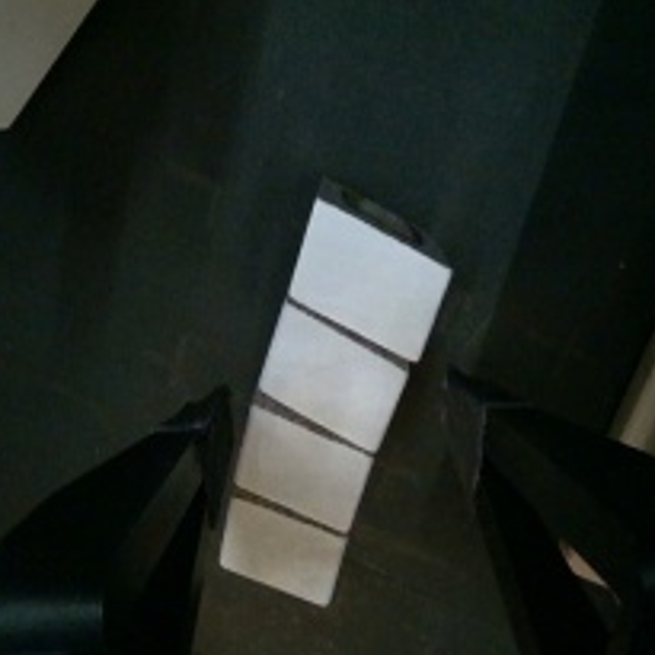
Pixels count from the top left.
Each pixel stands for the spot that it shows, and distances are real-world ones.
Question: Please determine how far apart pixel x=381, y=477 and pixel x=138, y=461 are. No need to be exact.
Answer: 110 millimeters

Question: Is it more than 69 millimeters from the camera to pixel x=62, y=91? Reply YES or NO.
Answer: YES

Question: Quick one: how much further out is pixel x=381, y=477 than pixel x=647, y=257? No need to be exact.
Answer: 26 millimeters

